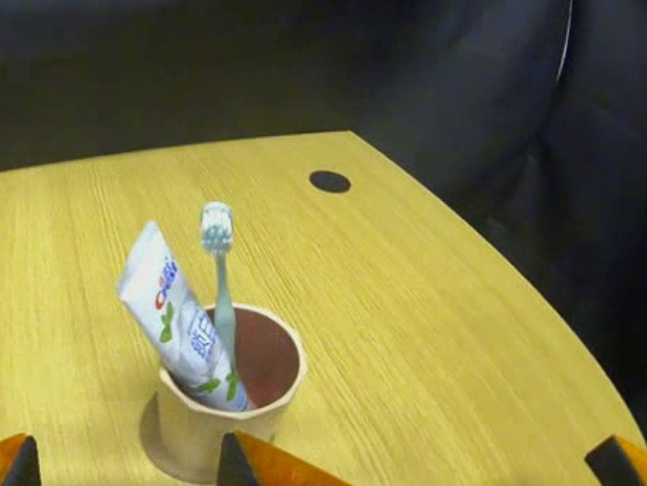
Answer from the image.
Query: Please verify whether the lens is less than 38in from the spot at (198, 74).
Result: yes
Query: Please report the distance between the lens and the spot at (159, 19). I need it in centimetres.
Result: about 34.6cm
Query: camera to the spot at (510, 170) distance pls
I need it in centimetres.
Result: about 75.2cm
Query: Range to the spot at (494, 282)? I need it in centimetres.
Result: about 42.3cm
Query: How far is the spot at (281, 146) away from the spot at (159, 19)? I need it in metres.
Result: about 0.228m
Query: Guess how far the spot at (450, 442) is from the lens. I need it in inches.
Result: about 10.7in
